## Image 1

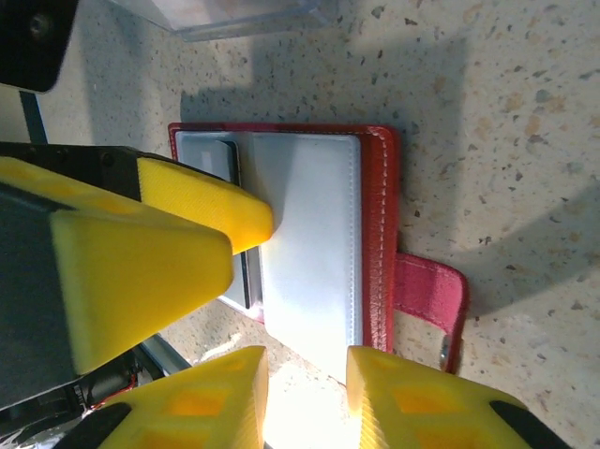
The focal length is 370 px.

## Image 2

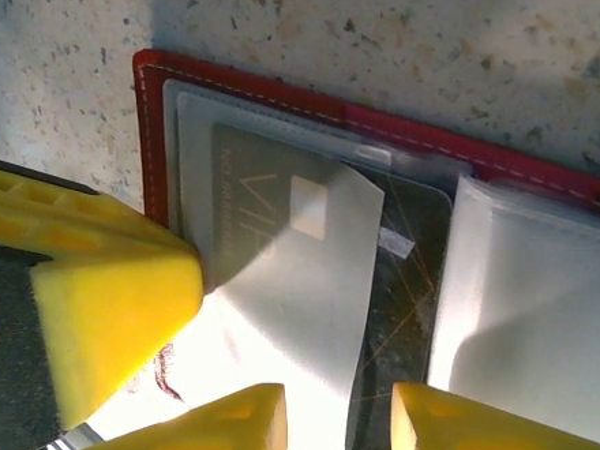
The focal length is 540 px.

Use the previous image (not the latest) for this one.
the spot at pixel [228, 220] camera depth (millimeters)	147
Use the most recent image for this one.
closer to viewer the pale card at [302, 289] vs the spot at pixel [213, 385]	pale card at [302, 289]
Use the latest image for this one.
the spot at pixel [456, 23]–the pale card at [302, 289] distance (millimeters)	59
